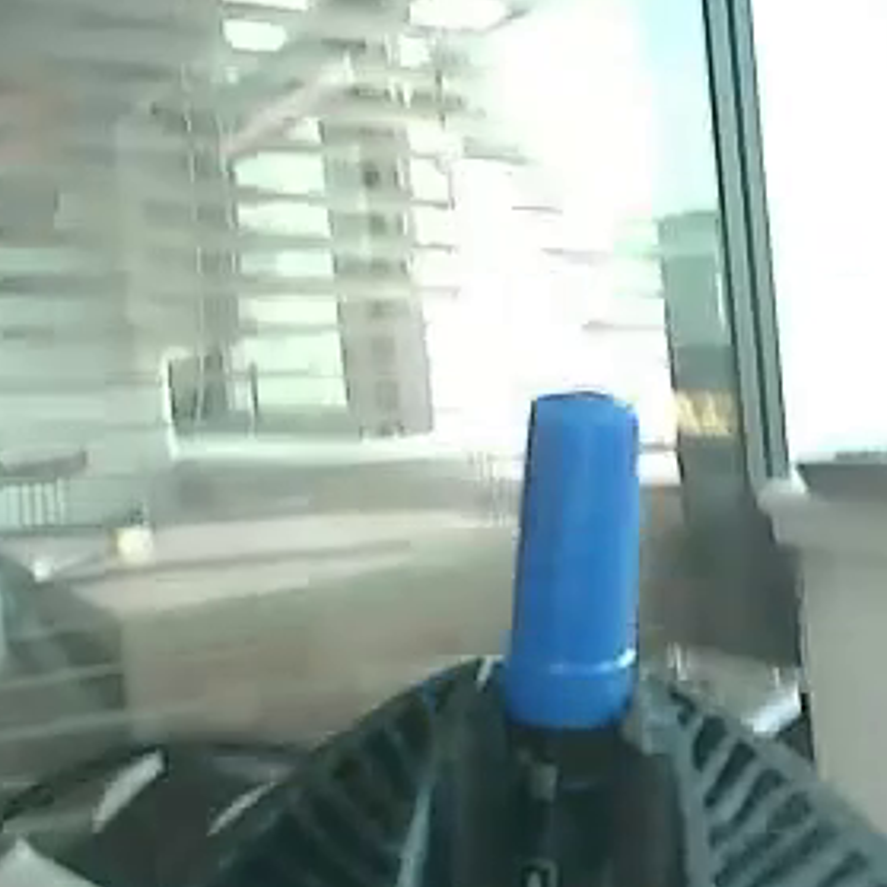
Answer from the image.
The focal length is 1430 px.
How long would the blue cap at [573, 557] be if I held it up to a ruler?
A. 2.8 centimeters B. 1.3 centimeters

A. 2.8 centimeters

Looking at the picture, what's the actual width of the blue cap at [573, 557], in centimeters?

1.0 centimeters

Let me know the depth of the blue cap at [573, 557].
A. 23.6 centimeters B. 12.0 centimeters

B. 12.0 centimeters

